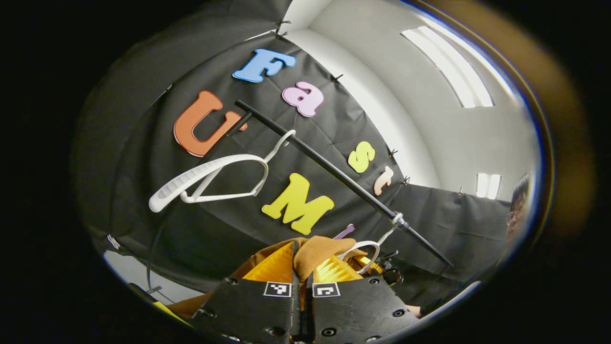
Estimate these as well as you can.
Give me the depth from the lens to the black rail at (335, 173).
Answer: The camera is 10.2 inches from the black rail at (335, 173).
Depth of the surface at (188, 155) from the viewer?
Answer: About 19.7 inches.
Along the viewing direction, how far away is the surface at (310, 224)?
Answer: It's roughly 29.7 inches from the lens.
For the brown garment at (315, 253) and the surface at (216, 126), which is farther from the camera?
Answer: The surface at (216, 126), by depth.
